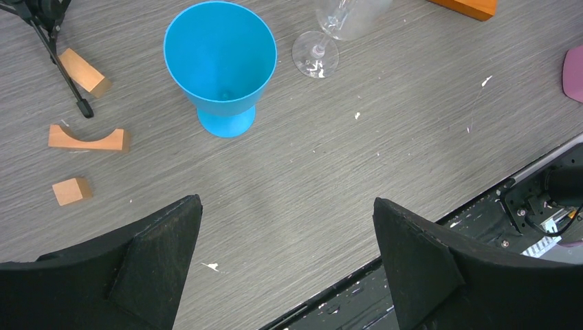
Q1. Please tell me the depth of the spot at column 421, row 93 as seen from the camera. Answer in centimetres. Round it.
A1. 45 cm.

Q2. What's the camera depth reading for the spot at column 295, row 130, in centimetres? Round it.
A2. 40 cm.

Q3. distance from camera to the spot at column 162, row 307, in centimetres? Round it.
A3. 10 cm.

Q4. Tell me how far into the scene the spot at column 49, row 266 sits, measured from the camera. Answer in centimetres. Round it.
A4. 6 cm.

